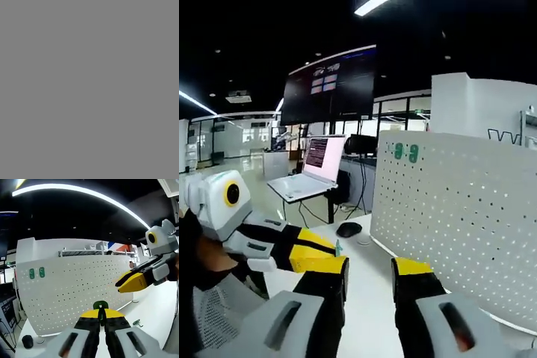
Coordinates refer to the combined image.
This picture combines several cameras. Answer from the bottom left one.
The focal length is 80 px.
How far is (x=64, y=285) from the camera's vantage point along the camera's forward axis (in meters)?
0.334

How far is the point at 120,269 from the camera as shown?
49.5 cm

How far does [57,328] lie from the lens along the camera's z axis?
28.1 cm

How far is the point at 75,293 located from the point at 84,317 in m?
0.286

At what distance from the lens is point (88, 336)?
45 mm

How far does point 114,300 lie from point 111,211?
2.686 metres

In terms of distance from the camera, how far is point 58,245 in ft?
9.204

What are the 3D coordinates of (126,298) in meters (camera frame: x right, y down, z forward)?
(0.267, 0.219, 0.496)

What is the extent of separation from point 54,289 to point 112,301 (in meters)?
0.334

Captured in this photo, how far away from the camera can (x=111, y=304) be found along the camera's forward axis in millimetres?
432

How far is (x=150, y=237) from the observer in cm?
12.5

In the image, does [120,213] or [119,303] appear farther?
[120,213]

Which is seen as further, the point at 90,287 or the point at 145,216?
the point at 145,216

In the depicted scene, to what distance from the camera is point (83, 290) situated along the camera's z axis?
369 millimetres

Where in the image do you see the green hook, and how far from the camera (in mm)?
(100,305), 116 mm

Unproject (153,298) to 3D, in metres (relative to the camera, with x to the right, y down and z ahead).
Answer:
(0.474, 0.230, 0.415)

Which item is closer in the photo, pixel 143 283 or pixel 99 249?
pixel 143 283

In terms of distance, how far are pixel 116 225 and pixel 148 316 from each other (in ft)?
11.038

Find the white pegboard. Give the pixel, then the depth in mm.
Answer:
(77, 291), 358 mm
